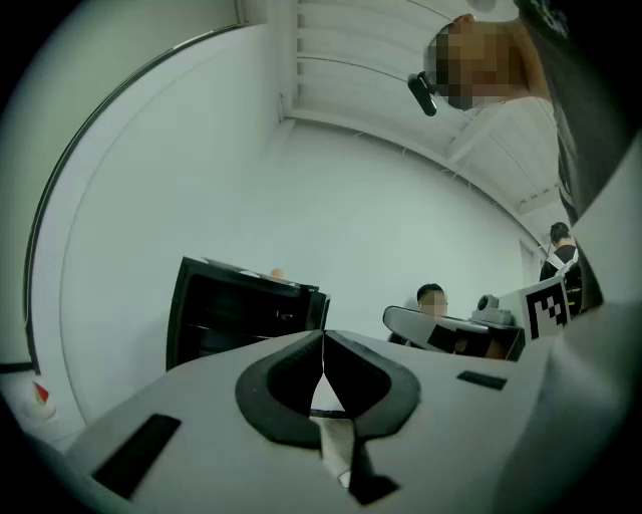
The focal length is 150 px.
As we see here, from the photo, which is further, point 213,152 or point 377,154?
point 377,154

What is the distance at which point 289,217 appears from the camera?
1.164 m

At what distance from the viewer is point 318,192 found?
122.6cm

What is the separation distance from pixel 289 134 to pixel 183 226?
4.543 ft

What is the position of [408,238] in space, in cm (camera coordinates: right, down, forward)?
(75.0, -15.6, 121.7)

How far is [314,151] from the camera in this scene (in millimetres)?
1308

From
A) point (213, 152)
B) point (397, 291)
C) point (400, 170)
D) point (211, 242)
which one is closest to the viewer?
point (213, 152)

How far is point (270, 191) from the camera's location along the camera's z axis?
1.185 meters

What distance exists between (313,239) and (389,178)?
981mm

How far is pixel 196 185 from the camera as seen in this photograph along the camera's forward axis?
62.2cm

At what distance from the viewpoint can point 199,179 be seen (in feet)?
2.060

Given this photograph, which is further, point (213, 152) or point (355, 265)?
point (355, 265)

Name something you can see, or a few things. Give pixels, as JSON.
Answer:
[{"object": "fridge", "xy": [242, 312]}]

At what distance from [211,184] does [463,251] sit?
2.244m

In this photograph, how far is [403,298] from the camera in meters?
1.114

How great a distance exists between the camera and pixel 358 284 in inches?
43.83

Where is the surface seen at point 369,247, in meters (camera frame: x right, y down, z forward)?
(0.371, -0.070, 1.173)

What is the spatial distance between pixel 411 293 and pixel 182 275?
1.388 meters
